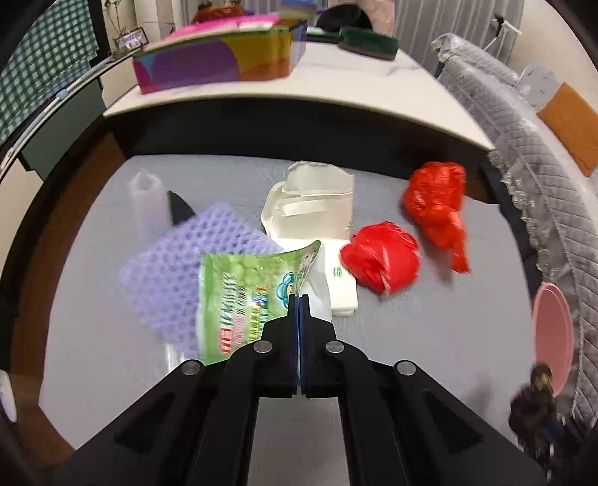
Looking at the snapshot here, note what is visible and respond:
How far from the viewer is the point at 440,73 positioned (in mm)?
979

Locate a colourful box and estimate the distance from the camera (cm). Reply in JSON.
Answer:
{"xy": [212, 64], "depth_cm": 20.9}

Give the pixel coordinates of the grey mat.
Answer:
[111, 355]

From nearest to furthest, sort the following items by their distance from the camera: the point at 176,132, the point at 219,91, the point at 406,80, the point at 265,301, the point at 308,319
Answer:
the point at 308,319 < the point at 265,301 < the point at 219,91 < the point at 176,132 < the point at 406,80

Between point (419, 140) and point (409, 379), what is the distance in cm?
27.0

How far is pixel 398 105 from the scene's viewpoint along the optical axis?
22.6 cm

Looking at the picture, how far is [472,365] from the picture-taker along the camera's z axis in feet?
0.568

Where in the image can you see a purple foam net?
(168, 262)

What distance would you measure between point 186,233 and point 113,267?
0.125 m

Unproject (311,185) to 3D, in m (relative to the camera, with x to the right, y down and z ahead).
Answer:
(0.011, -0.055, 0.212)

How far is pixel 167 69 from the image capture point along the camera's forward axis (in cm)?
20.8

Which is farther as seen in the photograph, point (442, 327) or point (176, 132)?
point (176, 132)

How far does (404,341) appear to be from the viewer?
0.191 m

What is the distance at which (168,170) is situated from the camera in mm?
282

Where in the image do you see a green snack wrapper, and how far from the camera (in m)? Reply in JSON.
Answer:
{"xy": [242, 299], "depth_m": 0.152}

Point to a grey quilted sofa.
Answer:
(531,150)

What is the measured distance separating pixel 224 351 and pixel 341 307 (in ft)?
0.351

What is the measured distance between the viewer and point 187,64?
0.206 metres

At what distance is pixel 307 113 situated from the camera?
0.233 meters

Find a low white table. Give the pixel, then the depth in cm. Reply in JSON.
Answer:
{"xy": [336, 86], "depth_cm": 23.8}

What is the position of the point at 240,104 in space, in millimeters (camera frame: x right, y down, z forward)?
(-70, -165, 229)

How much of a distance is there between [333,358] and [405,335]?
0.522 feet

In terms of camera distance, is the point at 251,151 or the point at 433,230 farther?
the point at 251,151
